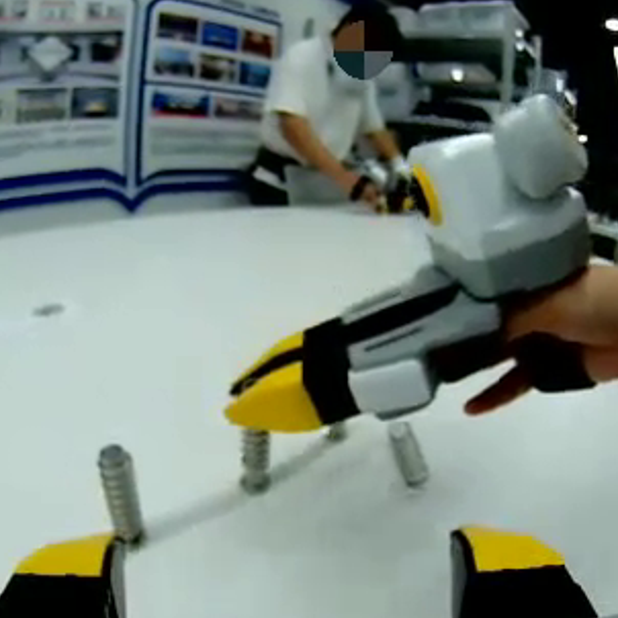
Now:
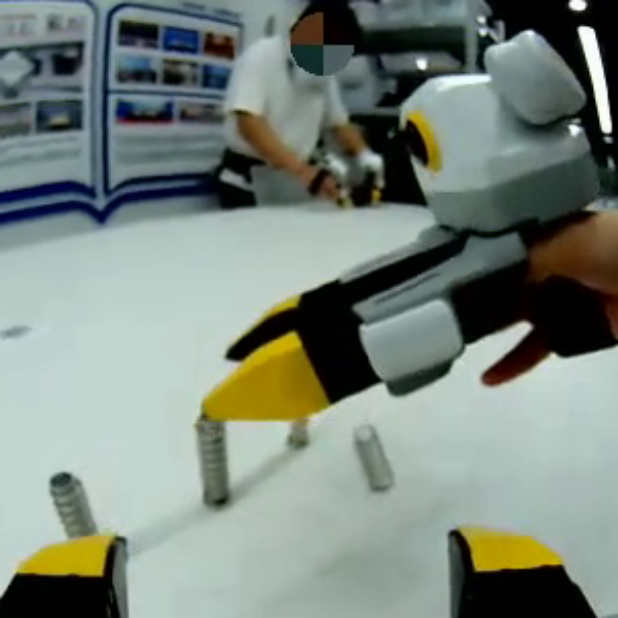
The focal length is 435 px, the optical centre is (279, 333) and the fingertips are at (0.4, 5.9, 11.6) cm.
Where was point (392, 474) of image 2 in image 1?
[426, 469]
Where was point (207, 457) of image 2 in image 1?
[247, 442]
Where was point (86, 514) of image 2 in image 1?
[132, 490]
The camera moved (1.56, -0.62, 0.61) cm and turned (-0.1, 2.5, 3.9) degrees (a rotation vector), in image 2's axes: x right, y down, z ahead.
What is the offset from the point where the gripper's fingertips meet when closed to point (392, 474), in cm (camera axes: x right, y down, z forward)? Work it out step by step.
Match in image 1: (426, 469)
Lens distortion: too large to triangulate
Estimated depth ~ 25.4 cm
Right of the camera ~ 7.0 cm
Down from the camera ~ 8.7 cm
Offset = (right, down, depth) - fingertips = (7.0, 8.7, 25.4) - (0.4, 5.9, 11.6) = (6.6, 2.8, 13.8) cm
Between the fingers? no
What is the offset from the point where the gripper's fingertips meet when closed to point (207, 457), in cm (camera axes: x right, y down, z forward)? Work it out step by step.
Match in image 1: (247, 442)
Lens distortion: too large to triangulate
Estimated depth ~ 21.6 cm
Right of the camera ~ -3.7 cm
Down from the camera ~ 6.4 cm
Offset = (right, down, depth) - fingertips = (-3.7, 6.4, 21.6) - (0.4, 5.9, 11.6) = (-4.1, 0.5, 10.0) cm
Between the fingers? no
